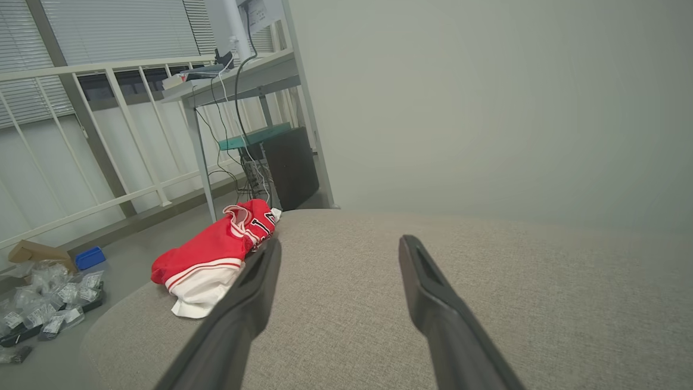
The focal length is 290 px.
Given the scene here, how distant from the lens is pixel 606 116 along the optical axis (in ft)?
1.851

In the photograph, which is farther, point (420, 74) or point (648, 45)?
point (420, 74)

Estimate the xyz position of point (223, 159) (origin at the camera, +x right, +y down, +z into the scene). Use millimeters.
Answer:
(-1121, -320, 2680)

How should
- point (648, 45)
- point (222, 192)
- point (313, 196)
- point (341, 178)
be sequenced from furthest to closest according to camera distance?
point (222, 192) > point (313, 196) > point (341, 178) > point (648, 45)

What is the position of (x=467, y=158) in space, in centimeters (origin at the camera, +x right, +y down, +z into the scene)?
(29.6, -8.7, 74.0)

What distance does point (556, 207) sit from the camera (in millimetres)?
664

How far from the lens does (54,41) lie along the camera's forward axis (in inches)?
67.81

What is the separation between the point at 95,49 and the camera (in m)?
1.884

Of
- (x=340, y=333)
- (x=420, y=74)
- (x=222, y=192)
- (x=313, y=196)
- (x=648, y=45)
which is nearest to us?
(x=340, y=333)

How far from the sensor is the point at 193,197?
2491 mm

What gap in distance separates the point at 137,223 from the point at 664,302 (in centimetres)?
262.5

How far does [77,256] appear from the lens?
64.74 inches

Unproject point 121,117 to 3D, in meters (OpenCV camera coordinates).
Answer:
(-1.610, -0.553, 2.078)

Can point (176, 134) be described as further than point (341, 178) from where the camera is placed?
Yes

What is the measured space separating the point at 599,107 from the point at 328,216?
1.819 feet

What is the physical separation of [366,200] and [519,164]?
447 millimetres

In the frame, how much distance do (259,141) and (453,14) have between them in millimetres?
1187

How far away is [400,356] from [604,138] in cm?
61.1

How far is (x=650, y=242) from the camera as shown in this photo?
0.332 meters

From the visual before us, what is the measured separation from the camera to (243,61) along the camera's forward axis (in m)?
1.092

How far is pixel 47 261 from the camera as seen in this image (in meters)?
1.406

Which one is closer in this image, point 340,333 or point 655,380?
point 655,380

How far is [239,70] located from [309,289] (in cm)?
98.9
